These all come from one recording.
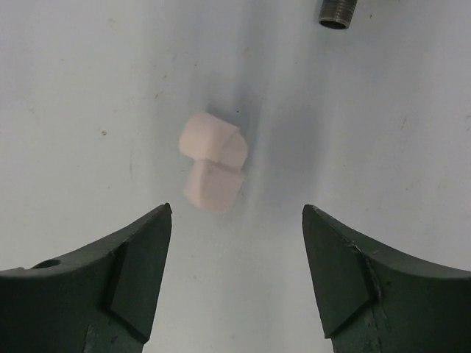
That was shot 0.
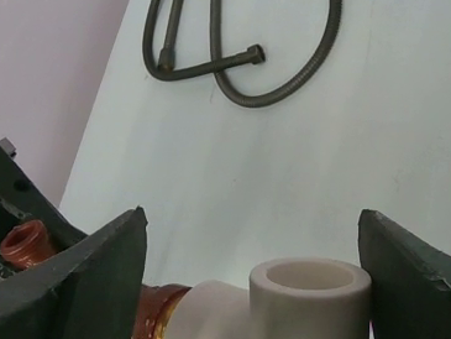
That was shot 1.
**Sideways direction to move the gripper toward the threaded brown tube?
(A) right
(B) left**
(B) left

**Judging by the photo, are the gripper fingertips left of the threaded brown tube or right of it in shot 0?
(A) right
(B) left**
(B) left

